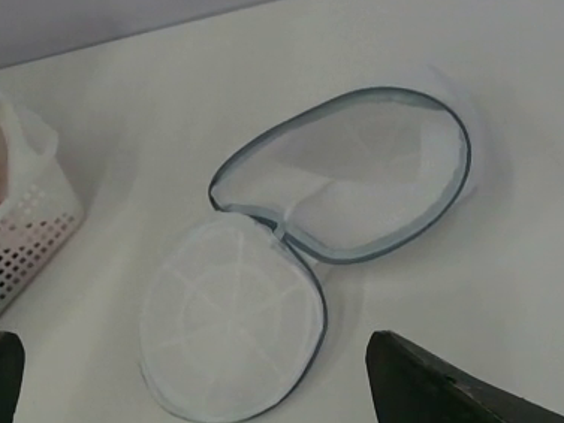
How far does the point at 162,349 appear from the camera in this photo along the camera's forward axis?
458 mm

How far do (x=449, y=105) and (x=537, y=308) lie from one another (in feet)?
0.47

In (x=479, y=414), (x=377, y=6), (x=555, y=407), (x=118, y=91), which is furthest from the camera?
(x=118, y=91)

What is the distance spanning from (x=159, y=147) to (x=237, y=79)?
4.34 inches

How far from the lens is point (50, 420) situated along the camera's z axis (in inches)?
18.80

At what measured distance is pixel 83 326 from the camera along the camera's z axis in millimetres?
525

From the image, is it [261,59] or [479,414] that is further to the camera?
[261,59]

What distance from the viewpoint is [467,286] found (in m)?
0.41

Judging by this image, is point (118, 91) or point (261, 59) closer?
point (261, 59)

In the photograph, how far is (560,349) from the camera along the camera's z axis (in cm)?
36.9

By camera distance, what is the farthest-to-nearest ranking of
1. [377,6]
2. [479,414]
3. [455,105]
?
1. [377,6]
2. [455,105]
3. [479,414]

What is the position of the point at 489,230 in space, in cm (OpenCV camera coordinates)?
(14.4, 1.4, 43.0)

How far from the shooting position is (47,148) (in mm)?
524

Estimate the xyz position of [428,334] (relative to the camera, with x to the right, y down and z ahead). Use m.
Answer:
(0.098, 0.083, 0.403)

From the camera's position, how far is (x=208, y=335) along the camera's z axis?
1.487 ft

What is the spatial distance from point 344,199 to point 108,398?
25.3 cm

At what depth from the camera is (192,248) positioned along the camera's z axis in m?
0.48

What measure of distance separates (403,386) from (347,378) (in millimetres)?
290

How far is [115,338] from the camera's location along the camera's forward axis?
50.1cm

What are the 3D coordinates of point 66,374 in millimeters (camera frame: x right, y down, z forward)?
(-193, 146, 500)

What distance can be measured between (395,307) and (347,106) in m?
0.14

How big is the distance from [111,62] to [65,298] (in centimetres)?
35.5

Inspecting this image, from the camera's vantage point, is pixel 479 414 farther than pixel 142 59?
No
